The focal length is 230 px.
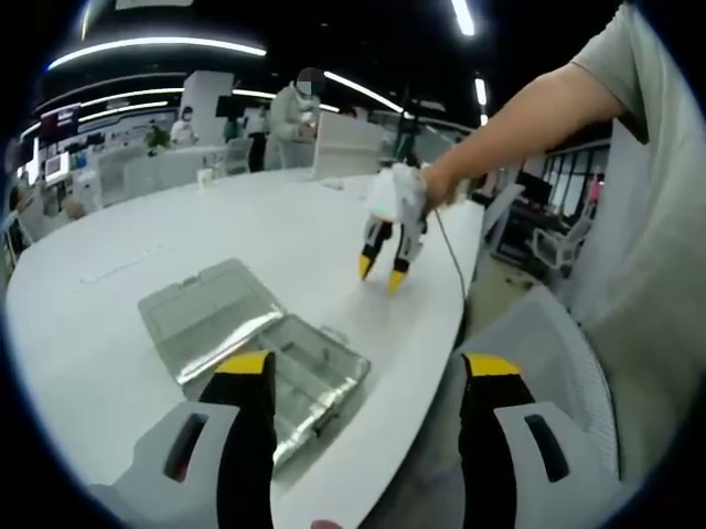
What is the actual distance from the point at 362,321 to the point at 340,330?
4.0cm

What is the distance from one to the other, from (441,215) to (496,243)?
2.212 meters

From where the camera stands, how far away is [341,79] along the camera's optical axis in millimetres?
3662

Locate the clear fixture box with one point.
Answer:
(309, 380)

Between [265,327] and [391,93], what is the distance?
5.443 m

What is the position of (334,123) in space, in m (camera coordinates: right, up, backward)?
(-0.149, 0.698, -1.095)

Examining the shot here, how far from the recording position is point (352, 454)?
0.549 ft

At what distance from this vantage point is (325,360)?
22.3cm

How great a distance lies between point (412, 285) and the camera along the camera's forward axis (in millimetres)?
458

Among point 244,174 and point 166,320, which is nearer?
point 166,320

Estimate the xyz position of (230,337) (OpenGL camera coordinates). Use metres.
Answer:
(-0.148, -0.091, -0.219)

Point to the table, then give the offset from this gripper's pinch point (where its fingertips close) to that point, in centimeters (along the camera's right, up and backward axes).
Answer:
(221, 231), offset (-35.2, 11.0, -38.4)

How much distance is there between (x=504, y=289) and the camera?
6.930ft

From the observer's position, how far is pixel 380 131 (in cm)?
152.8

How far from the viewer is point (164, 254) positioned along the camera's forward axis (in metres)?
0.375

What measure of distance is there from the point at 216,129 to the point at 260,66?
155.1 cm

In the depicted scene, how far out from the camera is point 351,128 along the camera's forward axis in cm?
122.8

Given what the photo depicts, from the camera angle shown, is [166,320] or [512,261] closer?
[166,320]

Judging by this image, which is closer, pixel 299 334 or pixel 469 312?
pixel 299 334
